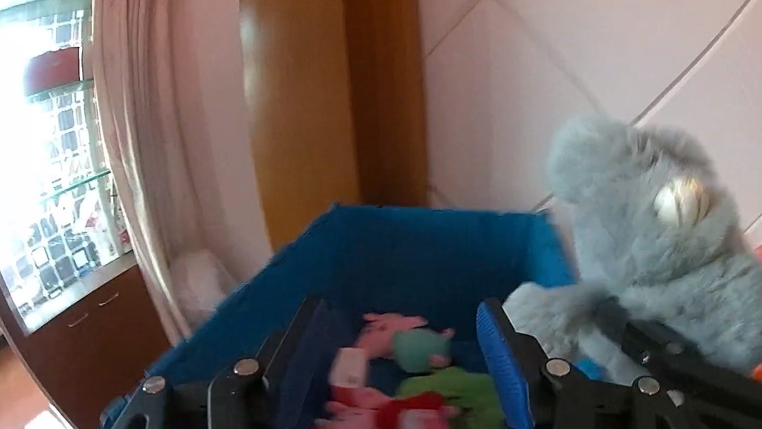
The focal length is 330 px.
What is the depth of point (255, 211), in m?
1.08
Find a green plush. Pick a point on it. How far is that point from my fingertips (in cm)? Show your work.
Where the fingertips would meet: pixel (397, 304), depth ≈ 13.1 cm
Green plush: pixel (421, 351), depth ≈ 55.6 cm
Ahead = object depth - fingertip depth = 55.6 - 13.1 = 42.5 cm
Right of the fingertips ≈ 4.2 cm
Down from the fingertips ≈ 20.3 cm
Distance = √(ahead² + right² + down²) = √(42.5² + 4.2² + 20.3²) = 47.3 cm
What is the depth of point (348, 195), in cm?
66.7
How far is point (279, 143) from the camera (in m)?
0.69
